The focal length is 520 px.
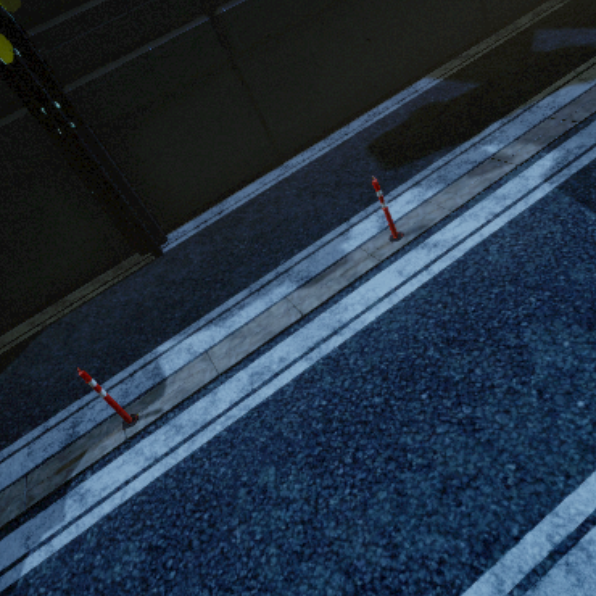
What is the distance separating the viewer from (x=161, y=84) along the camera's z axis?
9275mm

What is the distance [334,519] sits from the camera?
14.3 ft

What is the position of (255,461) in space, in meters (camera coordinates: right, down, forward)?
(-0.39, 1.59, 5.20)

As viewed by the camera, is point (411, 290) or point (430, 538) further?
point (411, 290)

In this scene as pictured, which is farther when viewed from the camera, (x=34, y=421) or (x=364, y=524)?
(x=34, y=421)

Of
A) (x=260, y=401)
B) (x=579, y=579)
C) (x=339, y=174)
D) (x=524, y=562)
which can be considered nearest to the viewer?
(x=579, y=579)

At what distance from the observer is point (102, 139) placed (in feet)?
31.1

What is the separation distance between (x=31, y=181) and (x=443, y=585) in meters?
8.99

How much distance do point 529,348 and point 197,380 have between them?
12.7 feet

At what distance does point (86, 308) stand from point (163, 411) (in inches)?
155

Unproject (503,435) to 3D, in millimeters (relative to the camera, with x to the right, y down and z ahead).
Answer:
(1718, 1139, 4220)

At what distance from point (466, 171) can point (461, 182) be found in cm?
40

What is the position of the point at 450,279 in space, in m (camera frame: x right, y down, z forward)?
(1.80, -0.22, 5.91)

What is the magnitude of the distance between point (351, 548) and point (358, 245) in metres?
4.22

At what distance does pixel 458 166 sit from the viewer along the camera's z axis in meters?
7.74

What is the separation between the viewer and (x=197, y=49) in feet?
30.3

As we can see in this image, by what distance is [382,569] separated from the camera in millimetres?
3901

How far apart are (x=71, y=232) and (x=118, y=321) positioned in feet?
8.12

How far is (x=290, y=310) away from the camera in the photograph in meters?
6.78

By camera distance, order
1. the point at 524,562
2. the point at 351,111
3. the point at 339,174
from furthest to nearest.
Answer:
the point at 351,111, the point at 339,174, the point at 524,562

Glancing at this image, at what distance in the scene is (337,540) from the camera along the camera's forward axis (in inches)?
166

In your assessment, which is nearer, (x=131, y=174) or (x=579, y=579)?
(x=579, y=579)

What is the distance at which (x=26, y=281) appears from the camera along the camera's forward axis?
10.0m
